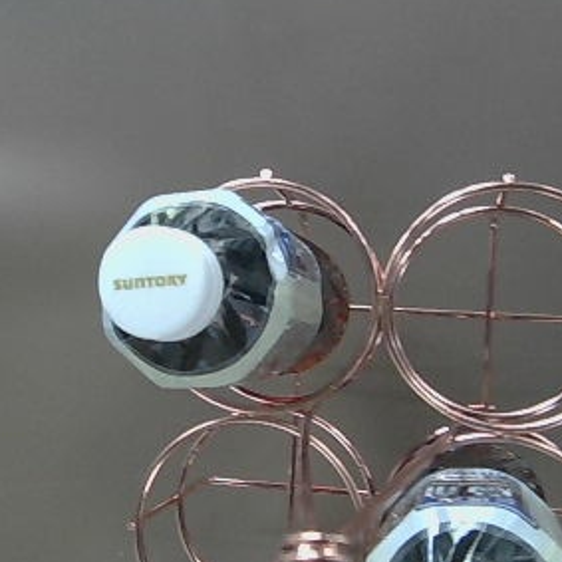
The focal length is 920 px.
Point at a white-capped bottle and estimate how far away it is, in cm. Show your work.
Pixel: (215, 296)
Endpoints: (209, 191), (235, 384)
Size in pixels = sqrt((235 - 209)^2 + (384 - 191)^2) = 195 px
Physical size: about 6.1 cm
Distance from the camera = focal length * physical size / size in pixels = 920 * 6.1 / 195 = 28.8 cm
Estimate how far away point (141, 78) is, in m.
0.530
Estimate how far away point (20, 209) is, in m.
0.540
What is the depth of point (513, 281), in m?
0.494
